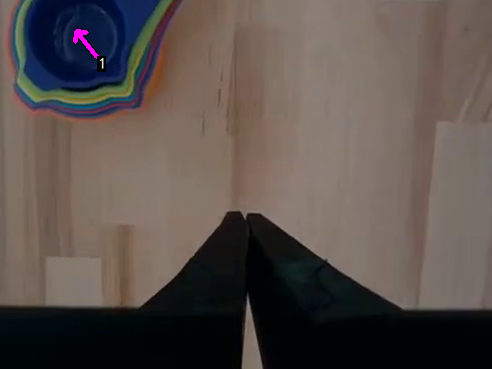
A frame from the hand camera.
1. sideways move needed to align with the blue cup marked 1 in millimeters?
85 left
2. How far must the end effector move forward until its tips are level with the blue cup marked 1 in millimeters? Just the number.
125
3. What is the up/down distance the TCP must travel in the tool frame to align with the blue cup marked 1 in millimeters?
51 up
